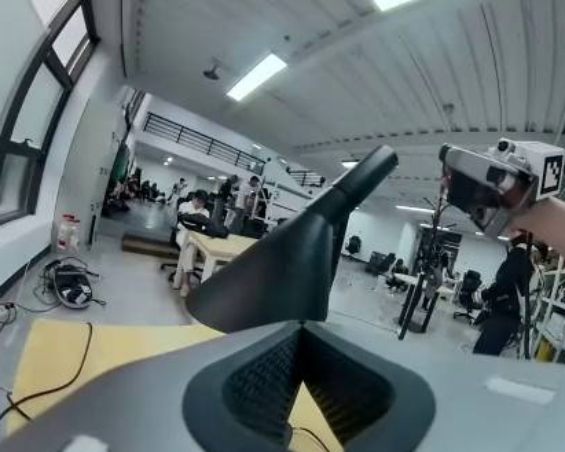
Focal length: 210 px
Relative to the camera, point (176, 230) sits at a depth of 2.47 metres.
In the depth comparison of point (448, 127) and point (198, 139), the closer one is point (448, 127).
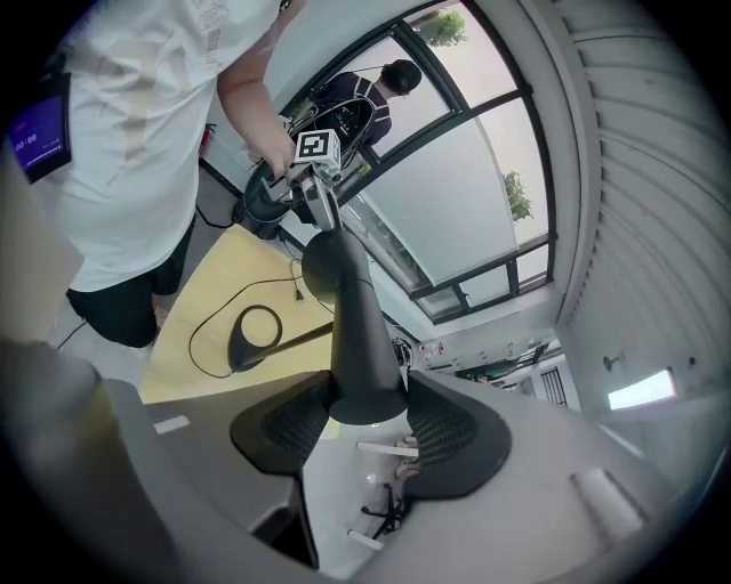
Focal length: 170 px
Relative to the camera, point (507, 342) sits at a depth of 2.04 metres.
In the depth comparison of point (352, 164) and point (414, 281), the closer one is point (352, 164).
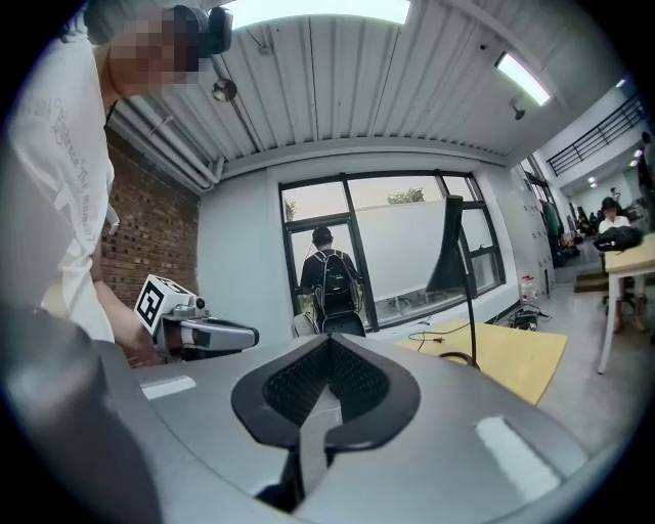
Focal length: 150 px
Relative to the camera, point (403, 193) sits at a depth of 2.14 metres.
In the depth comparison of point (254, 131) and point (326, 168), the closer one is point (254, 131).
